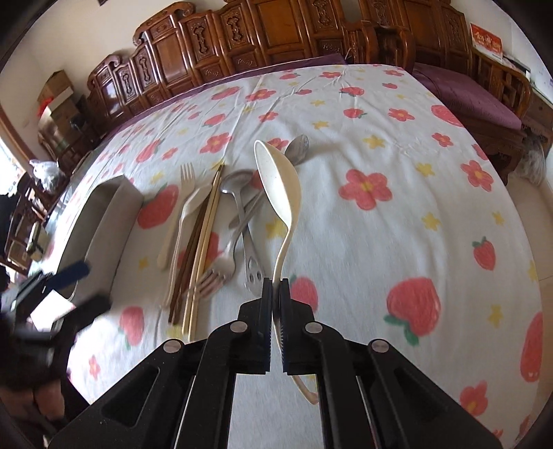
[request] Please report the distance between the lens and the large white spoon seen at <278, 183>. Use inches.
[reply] Approx. 5.5 in.
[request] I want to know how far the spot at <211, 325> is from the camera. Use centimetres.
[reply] Approx. 16.6 cm.
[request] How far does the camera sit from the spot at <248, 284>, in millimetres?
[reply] Approx. 179 mm.
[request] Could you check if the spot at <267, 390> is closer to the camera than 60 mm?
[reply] Nope.
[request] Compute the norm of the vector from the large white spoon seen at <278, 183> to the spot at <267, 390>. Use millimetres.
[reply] Approx. 153 mm.
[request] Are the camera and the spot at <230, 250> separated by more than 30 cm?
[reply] Nope.
